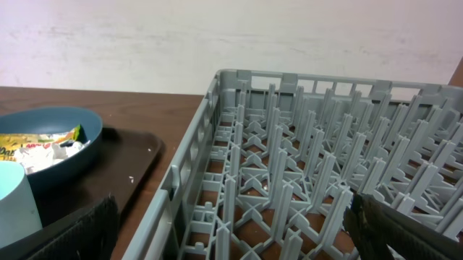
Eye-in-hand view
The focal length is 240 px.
**Tell me the sideways distance I'd have to cover to line up with the light-blue cup seen at (14, 209). Give it in cm.**
19.4 left

**From the jaws, how far left or right is the plate seen at (69, 121) (cm)?**
28.5 left

**would 33 centimetres of forward travel leave the gripper short of the rack seen at (304, 173)
(yes/no)**
no

**how far ahead along the gripper direction is the plate seen at (69, 121)
Give it in cm. Number only.**
30.5

**How far must the end effector move forward until its tips are level with the light-blue cup seen at (14, 209) (cm)? Number only.**
8.7

**Relative to the gripper, how far over to the left or right is the rack seen at (304, 173) (cm)?**
10.8 right

